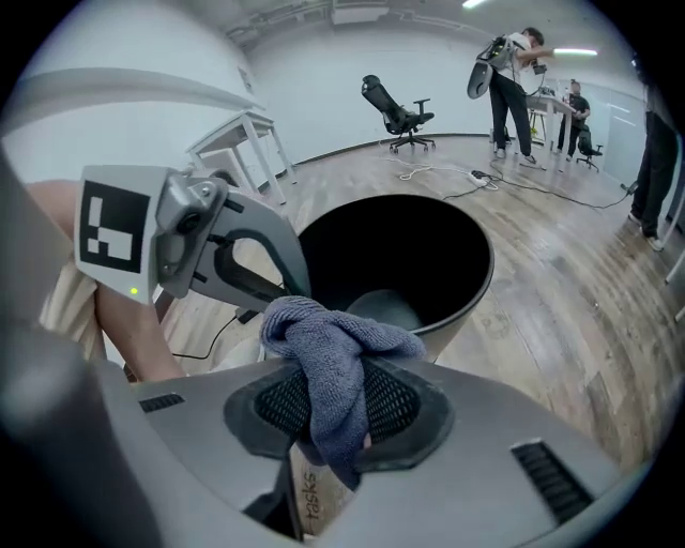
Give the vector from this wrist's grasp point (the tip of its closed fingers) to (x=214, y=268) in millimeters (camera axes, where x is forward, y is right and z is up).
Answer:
(7, -97, 56)

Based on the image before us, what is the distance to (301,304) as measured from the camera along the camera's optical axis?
3.55 inches

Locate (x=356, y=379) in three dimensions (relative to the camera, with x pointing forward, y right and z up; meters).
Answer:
(0.083, 0.009, -0.062)

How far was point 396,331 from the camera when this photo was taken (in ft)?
0.319

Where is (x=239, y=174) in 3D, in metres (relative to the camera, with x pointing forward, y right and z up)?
(1.553, -1.202, 1.141)

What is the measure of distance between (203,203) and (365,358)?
144 millimetres

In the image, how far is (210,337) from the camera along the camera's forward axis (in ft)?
1.468

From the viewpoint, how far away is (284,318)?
0.082m

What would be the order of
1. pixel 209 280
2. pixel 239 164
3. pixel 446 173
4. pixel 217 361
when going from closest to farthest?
pixel 209 280 → pixel 217 361 → pixel 446 173 → pixel 239 164

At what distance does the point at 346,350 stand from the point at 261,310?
0.319ft

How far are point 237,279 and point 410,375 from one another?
0.495 feet

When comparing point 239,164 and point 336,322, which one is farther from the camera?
point 239,164

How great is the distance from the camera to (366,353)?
0.092 meters

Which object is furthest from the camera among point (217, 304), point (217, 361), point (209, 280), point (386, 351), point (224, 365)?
point (217, 304)

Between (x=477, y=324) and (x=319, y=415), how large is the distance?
0.368m

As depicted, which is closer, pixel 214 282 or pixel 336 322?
pixel 336 322

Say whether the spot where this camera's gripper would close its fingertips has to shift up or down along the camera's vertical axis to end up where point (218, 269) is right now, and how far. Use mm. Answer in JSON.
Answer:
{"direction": "up", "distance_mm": 55}

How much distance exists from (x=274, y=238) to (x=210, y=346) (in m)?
0.554

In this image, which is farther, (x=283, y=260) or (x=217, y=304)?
(x=217, y=304)

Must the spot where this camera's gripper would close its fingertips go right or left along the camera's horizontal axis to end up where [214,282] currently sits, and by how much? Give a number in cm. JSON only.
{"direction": "left", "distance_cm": 10.1}

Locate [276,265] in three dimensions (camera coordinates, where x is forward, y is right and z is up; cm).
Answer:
(13.5, -5.6, 0.5)

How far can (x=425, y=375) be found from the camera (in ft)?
0.202

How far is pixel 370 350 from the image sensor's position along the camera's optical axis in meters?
0.091

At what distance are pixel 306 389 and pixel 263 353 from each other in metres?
0.358

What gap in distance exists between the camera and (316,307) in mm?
91

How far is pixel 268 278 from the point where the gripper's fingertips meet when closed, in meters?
0.551

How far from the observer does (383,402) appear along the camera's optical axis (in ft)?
0.226
